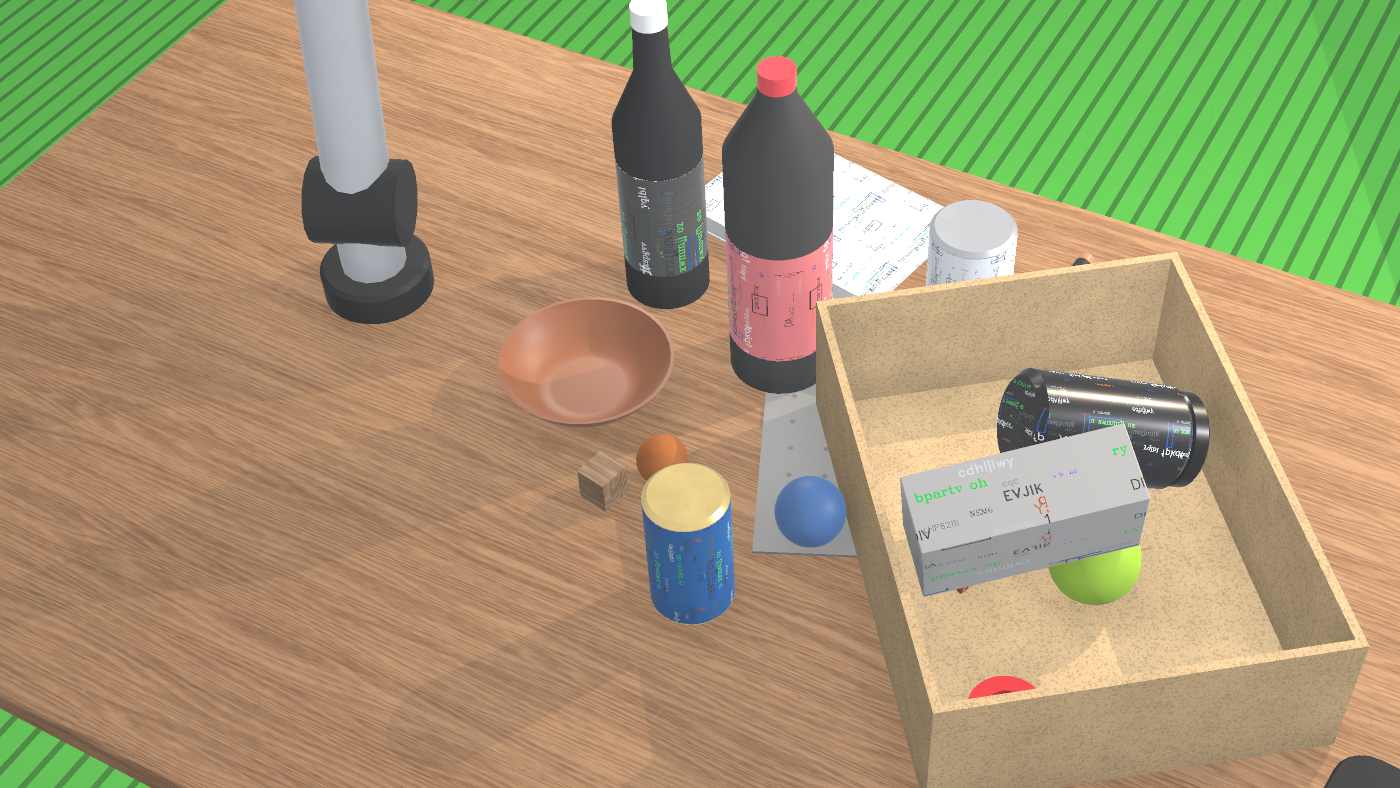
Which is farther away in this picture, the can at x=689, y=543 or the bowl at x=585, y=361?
the bowl
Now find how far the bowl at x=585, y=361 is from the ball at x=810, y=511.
0.29 m
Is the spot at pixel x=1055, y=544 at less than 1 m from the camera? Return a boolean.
false
